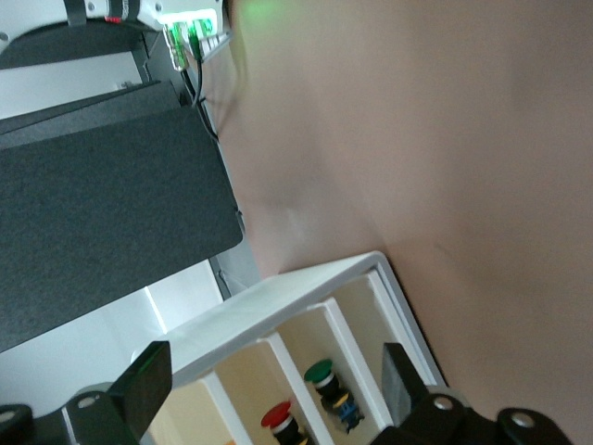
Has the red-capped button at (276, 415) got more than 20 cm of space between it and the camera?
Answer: yes
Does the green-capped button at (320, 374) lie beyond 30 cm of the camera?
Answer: yes
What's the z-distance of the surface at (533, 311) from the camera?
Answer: 28.1 cm
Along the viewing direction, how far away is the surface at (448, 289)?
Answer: 34.8 cm
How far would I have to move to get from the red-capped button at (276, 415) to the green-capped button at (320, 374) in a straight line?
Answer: 6.6 cm
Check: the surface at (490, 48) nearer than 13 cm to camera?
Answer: no
